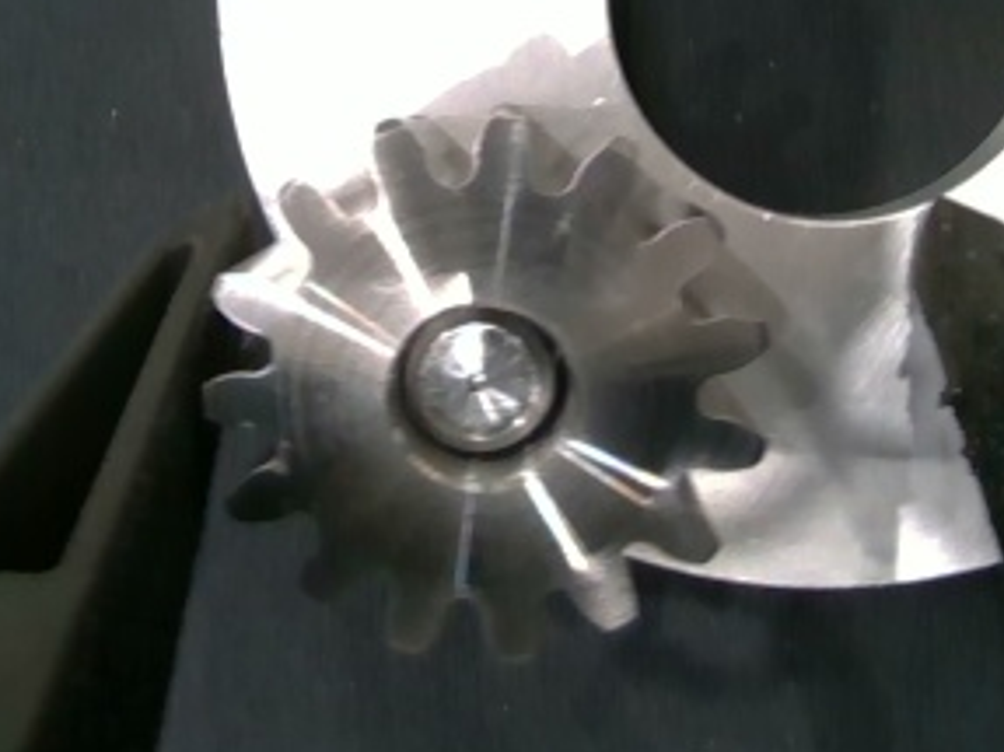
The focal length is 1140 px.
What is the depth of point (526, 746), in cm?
14.9
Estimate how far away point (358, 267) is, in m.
0.098
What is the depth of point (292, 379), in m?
0.098
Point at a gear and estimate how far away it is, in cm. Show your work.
Location: (470, 417)
Endpoints: (478, 609), (494, 116)
Apparent size = √((494 − 478)² + (609 − 116)²) = 493 px
True size ≈ 4.3 cm
Distance from the camera = focal length × true size / apparent size = 1140 × 4.3 / 493 = 9.9 cm
